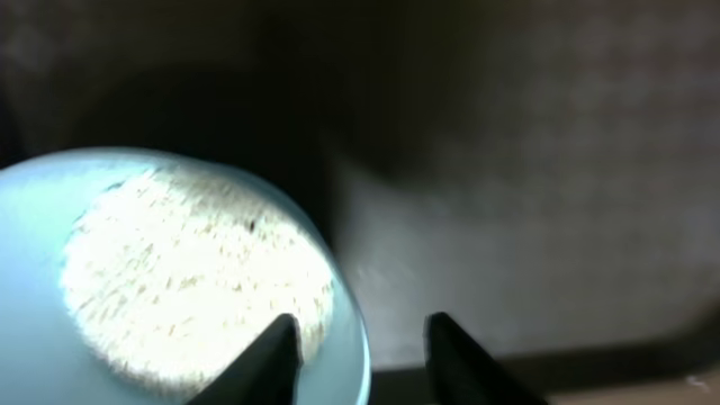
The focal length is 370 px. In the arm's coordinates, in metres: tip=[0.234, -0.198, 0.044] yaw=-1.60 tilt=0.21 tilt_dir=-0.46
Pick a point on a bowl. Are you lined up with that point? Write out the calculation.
Bowl: pixel (53, 372)
Spot straight below the gripper: (349, 254)
Gap right in the picture: about -0.104 m
Gap up in the picture: about -0.034 m
Picture right, in the arm's axes = (cos(yaw), sin(yaw)) = (cos(-1.60), sin(-1.60)) = (-0.029, -1.000)
Picture up, in the arm's axes = (-sin(yaw), cos(yaw)) = (1.000, -0.029)
Move = gap right * picture right + gap up * picture up = -0.104 * (-0.029, -1.000) + (-0.034) * (1.000, -0.029) = (-0.031, 0.105) m
New position = tip + move = (0.234, -0.198) + (-0.031, 0.105) = (0.203, -0.093) m
Length of the move = sqrt((-0.031)^2 + 0.105^2) = 0.109 m
Lined up (within 0.02 m)? 0.109 >= 0.02, so no
